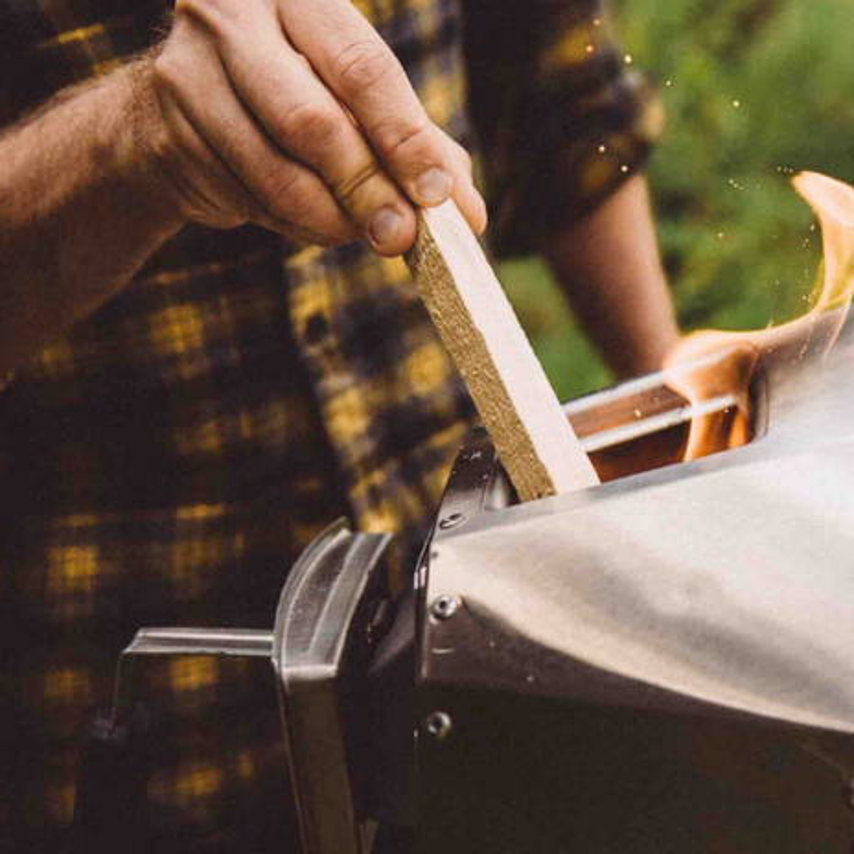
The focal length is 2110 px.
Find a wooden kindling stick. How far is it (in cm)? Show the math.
Pixel: (496, 357)
Endpoints: (422, 210), (562, 490)
Size in the image = √((562 − 422)² + (490 − 210)²) = 313 px
Real size ≈ 10.2 cm
Depth = focal length × real size ÷ size in the image = 2110 × 10.2 ÷ 313 = 68.8 cm
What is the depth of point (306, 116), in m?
0.657
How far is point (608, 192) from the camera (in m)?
1.056
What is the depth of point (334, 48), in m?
0.664
